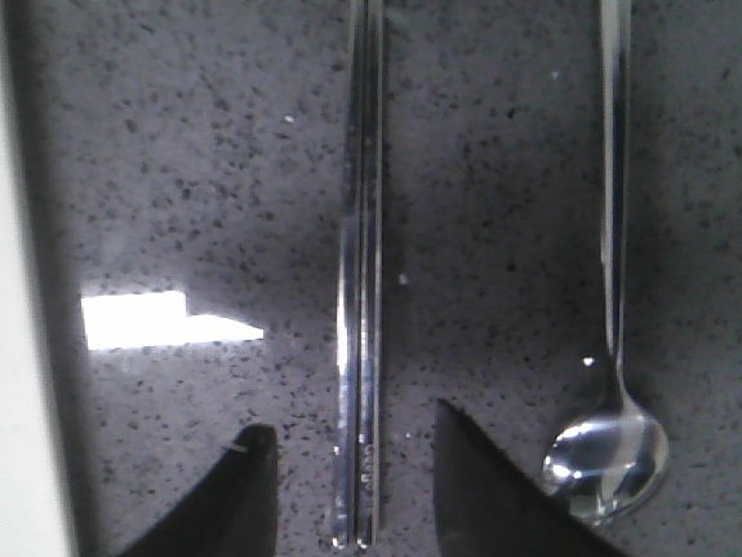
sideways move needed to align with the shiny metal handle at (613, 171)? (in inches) 3 in to the right
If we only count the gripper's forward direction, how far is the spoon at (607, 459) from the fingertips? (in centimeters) about 6 cm
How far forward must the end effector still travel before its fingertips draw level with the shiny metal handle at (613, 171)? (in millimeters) about 76 mm
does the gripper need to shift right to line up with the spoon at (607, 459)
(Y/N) Y
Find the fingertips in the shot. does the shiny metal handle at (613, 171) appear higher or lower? higher
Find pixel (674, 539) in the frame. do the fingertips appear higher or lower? higher
